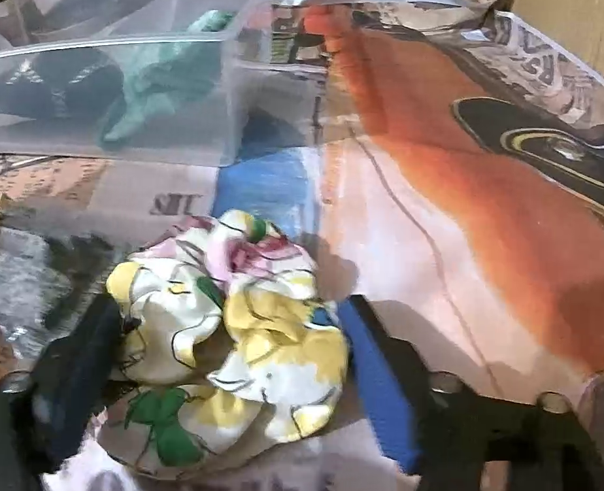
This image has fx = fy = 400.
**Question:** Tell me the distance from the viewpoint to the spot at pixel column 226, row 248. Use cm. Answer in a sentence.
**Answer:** It's 11.7 cm away.

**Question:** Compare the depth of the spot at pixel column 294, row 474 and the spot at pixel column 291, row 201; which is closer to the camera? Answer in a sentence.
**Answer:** It's the spot at pixel column 294, row 474.

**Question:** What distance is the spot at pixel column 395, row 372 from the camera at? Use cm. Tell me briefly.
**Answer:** 8.5 cm, roughly.

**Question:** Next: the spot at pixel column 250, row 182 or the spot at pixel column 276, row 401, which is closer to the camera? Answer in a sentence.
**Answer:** The closer one is the spot at pixel column 276, row 401.

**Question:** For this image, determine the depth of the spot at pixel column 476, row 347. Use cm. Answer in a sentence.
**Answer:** Its depth is about 12.6 cm.

